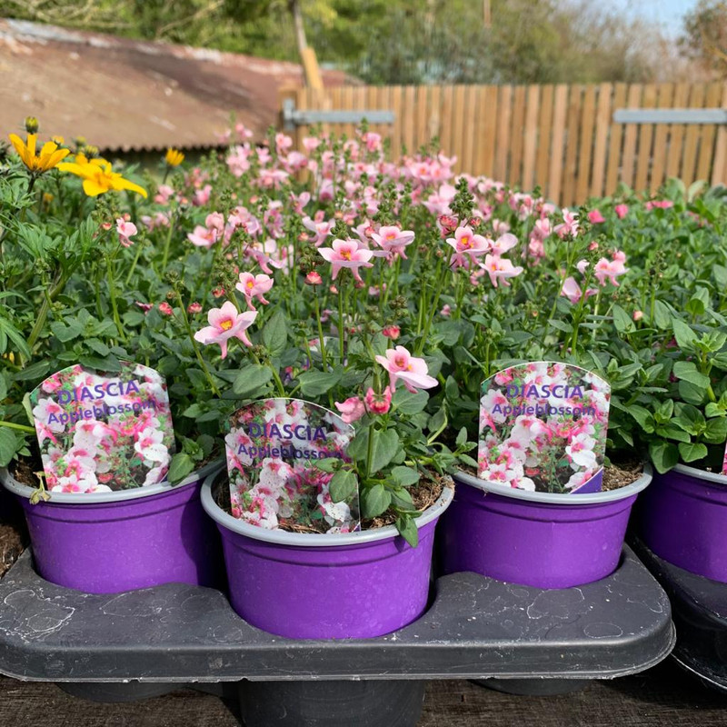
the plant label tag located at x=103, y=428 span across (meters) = 0.077
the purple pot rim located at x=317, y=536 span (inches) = 4.8
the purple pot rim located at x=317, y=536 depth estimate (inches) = 23.4
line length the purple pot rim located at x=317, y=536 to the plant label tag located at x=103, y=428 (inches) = 5.7
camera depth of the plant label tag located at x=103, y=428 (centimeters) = 65.0
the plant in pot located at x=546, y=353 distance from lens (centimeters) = 69.9
